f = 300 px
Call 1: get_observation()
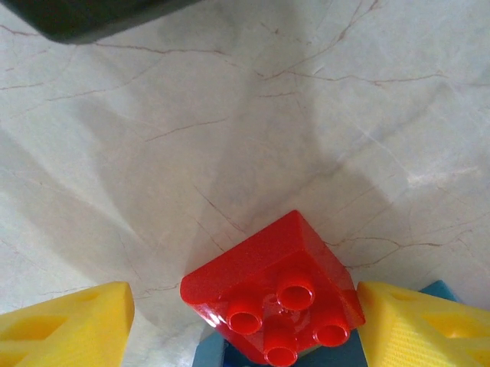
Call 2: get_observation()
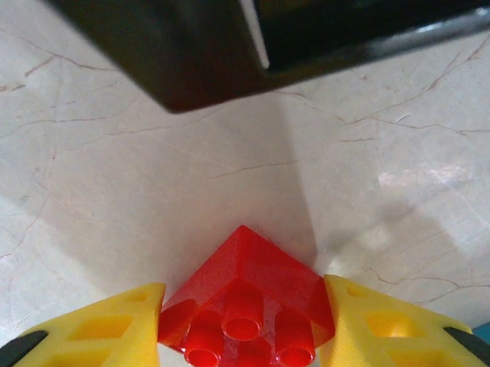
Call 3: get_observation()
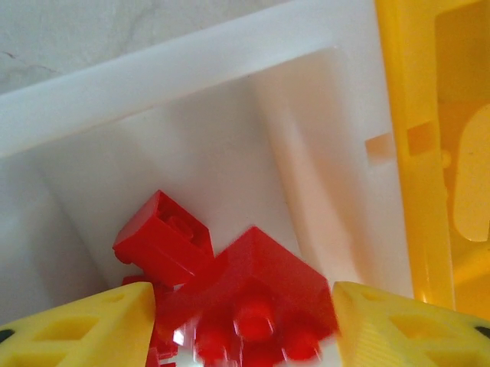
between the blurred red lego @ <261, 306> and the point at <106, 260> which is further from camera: point at <106, 260>
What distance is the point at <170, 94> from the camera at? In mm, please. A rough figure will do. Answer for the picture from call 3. 62
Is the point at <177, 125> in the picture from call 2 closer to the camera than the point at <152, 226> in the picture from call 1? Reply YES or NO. YES
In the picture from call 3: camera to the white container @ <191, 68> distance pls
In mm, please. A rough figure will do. 61
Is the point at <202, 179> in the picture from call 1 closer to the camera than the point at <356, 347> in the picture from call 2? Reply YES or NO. NO
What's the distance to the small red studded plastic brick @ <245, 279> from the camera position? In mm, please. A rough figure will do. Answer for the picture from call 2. 68
